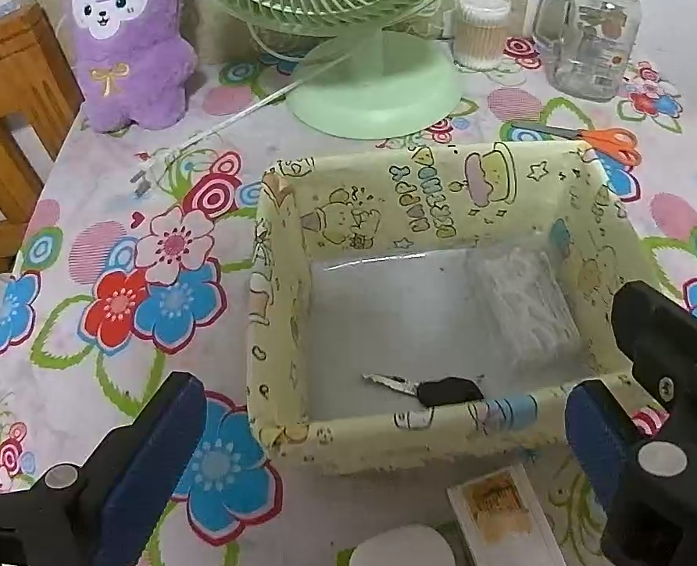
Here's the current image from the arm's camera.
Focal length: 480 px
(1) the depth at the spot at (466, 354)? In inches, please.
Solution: Its depth is about 11.4 in.
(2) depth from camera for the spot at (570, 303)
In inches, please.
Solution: 11.3 in.
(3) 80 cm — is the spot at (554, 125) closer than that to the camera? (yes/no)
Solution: Yes
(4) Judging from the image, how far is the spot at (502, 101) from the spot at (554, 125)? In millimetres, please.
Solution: Just about 57 mm.
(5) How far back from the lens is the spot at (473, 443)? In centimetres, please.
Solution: 20.0 cm or so.
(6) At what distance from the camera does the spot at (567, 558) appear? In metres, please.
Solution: It's about 0.221 m away.
